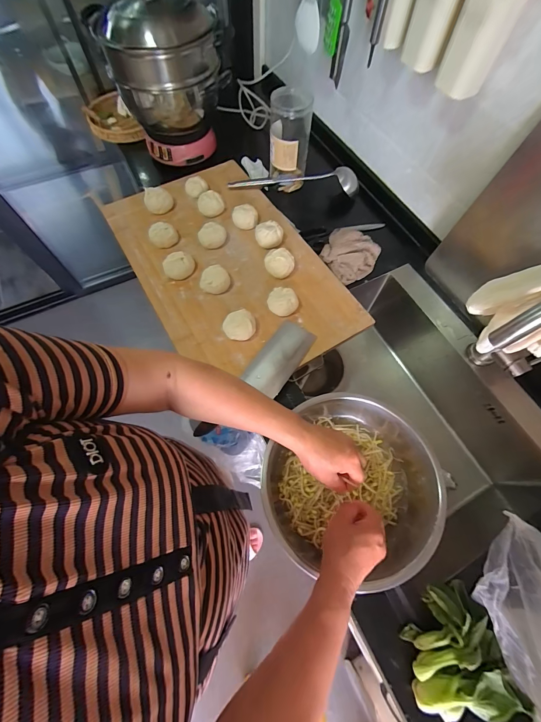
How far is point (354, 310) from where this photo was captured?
2.088 feet

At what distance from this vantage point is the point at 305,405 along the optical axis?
487 mm

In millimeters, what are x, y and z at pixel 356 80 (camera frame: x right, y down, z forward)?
(207, -670, 693)

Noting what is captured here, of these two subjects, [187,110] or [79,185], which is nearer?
[187,110]

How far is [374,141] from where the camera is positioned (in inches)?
29.55

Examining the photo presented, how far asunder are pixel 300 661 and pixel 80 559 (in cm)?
23.1

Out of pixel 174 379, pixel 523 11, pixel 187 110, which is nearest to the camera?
pixel 174 379

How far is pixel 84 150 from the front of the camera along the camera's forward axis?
6.704ft

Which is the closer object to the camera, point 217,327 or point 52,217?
point 217,327

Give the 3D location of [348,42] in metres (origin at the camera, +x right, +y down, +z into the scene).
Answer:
(0.171, -0.698, 0.635)

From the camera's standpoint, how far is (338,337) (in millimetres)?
615

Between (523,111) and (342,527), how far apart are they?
701 mm

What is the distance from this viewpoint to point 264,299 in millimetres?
648

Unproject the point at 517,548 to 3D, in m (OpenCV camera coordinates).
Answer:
(0.386, 0.293, 0.454)

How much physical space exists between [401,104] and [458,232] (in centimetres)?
31.5

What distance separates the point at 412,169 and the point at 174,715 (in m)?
0.970

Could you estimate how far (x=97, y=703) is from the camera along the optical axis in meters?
0.174

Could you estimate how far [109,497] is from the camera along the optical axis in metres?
0.221

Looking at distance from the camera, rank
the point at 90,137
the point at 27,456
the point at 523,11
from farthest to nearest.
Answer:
1. the point at 90,137
2. the point at 523,11
3. the point at 27,456

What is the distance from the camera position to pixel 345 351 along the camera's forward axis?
0.852 metres

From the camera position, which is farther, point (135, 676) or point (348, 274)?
point (348, 274)

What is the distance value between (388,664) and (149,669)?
40.4cm

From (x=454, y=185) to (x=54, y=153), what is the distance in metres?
2.655
